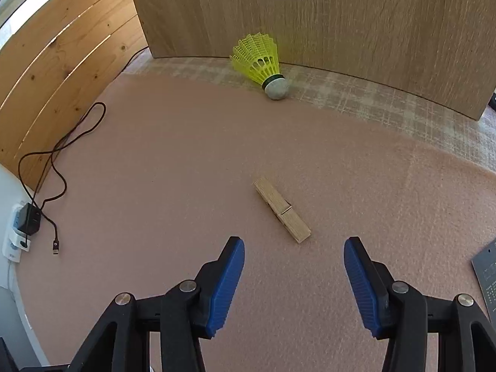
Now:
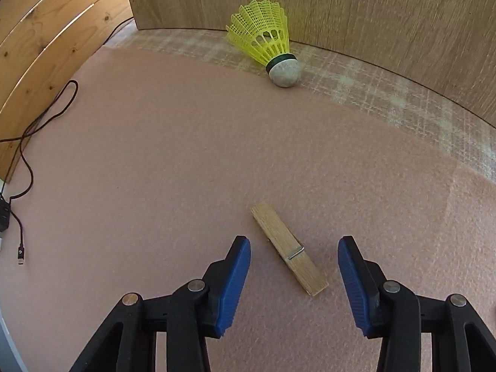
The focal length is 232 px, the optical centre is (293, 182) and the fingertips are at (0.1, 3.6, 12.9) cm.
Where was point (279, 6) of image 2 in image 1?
[268, 37]
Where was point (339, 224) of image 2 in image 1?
[318, 191]
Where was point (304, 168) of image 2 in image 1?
[292, 155]
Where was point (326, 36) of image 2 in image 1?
[308, 56]
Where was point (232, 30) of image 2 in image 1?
[235, 59]
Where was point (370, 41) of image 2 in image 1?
[342, 56]
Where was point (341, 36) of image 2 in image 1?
[319, 55]
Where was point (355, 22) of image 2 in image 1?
[328, 43]
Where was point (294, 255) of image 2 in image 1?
[285, 211]
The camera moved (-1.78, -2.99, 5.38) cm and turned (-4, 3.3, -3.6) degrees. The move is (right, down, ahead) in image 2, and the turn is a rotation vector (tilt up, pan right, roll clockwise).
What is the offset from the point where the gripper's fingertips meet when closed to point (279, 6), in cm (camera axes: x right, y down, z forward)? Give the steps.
Same point in image 1: (268, 37)
Lens distortion: significant, but it mostly cancels in the depth
Without the rotation = (268, 37) rotated by (4, -3.3, 3.6) degrees = (263, 10)
Shift in x = 263 - 279 = -16 px
Pixels from centre = 263 - 293 = -30 px
Depth = (focal length * move right - pixels from centre * move ahead) / shift = (232 * (-1.78) - (-30) * 5.38) / (-16) = (-412.96 - (-161.4)) / (-16) = -251.56 / (-16) = 15.7 cm
Right of the camera ≈ -1.2 cm
Down from the camera ≈ -15.1 cm
From the fingertips = (right, down, depth) - fingertips = (-1.2, -15.1, 15.7) - (0.1, 3.6, 12.9) = (-1.3, -18.7, 2.8) cm
Between the fingers? no
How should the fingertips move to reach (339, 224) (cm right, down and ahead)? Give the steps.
Same point in image 1: (318, 191)
Lens distortion: small
Without the rotation = (318, 191) rotated by (4, -3.3, 3.6) degrees = (304, 176)
Shift in y = 176 - 224 = -48 px
Pixels from centre = 176 - 182 = -6 px
Depth = (focal length * move down - pixels from centre * move ahead) / shift = (232 * (-2.99) - (-6) * 5.38) / (-48) = (-693.68 - (-32.28)) / (-48) = -661.4 / (-48) = 13.8 cm
Right of the camera = (x - centre x) * depth / focal length = (339 - 293) * 13.8 / 232 = 2.7 cm
Down from the camera = (y - centre y) * depth / focal length = (224 - 182) * 13.8 / 232 = 2.5 cm
From the fingertips = (right, down, depth) - fingertips = (2.7, 2.5, 13.8) - (0.1, 3.6, 12.9) = (2.6, -1.1, 0.9) cm
Between the fingers? maybe
